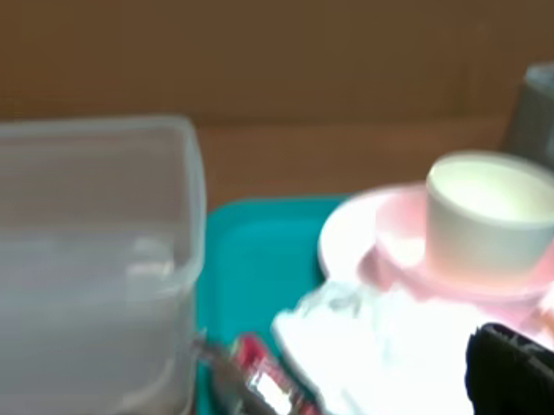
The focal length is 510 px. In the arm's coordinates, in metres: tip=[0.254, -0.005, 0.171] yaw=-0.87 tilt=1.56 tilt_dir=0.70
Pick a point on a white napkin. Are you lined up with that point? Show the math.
White napkin: at (373, 343)
Going straight down, the gripper lands: below the picture
Gap right in the picture ≈ 0.078 m
Gap up in the picture ≈ 0.129 m
Picture right, in the arm's axes = (cos(yaw), sin(yaw)) = (cos(-0.87), sin(-0.87)) = (0.645, -0.764)
Picture up, in the arm's axes = (-sin(yaw), cos(yaw)) = (0.764, 0.645)
Move = gap right × picture right + gap up × picture up = 0.078 × (0.645, -0.764) + 0.129 × (0.764, 0.645) = (0.149, 0.024) m
New position = tip + move = (0.254, -0.005) + (0.149, 0.024) = (0.403, 0.019) m
Distance to move = √(0.149² + 0.024²) = 0.151 m
Lined up (within 0.02 m)? 0.151 ≥ 0.02, so no
